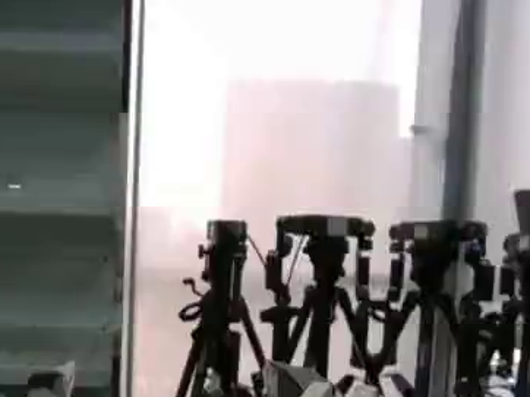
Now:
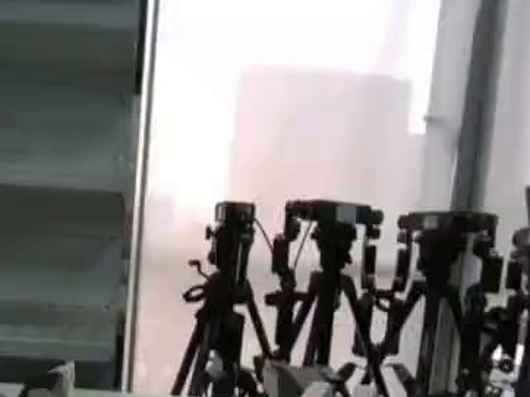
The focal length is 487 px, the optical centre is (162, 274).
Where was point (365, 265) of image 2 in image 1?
[359, 277]
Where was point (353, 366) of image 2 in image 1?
[351, 379]
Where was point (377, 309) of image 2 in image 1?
[372, 320]
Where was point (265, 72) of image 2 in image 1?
[251, 89]
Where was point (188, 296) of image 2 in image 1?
[183, 315]
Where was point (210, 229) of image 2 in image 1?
[202, 247]
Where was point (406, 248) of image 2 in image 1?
[398, 258]
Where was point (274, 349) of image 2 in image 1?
[272, 365]
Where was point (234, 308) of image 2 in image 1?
[230, 326]
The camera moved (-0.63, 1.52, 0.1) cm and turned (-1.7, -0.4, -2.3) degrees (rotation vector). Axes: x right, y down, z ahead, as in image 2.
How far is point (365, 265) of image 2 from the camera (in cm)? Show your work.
Same point in image 1: (359, 277)
Lens distortion: small
Corrected for the turn = (359, 277) rotated by (1.7, 0.4, 2.3) degrees = (363, 271)
Parallax in y = 271 - 265 = 6 px, too small to triangulate
Estimated depth ~ 128.6 cm
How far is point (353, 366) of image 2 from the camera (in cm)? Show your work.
Same point in image 1: (351, 379)
Lens distortion: small
Corrected for the turn = (351, 379) rotated by (1.7, 0.4, 2.3) degrees = (350, 372)
Parallax in y = 372 - 366 = 6 px, too small to triangulate
Estimated depth ~ 130.3 cm
